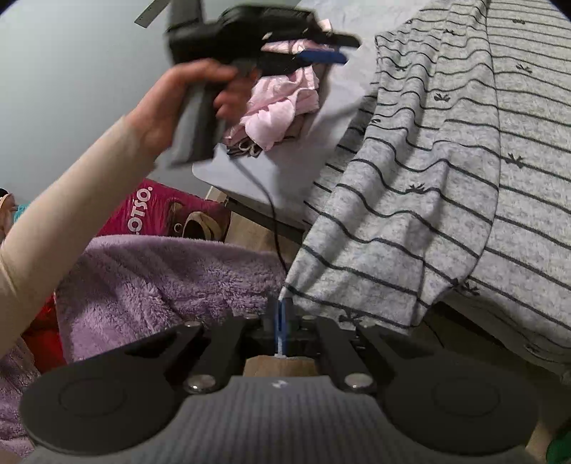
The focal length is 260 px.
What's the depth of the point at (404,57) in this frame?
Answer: 21.9 cm
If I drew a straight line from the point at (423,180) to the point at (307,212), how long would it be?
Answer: 12.8 cm
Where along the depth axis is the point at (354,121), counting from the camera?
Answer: 25.2 cm
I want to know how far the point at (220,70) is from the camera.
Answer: 20.1 cm
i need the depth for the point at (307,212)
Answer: 27.9 cm
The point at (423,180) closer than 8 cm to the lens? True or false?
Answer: false
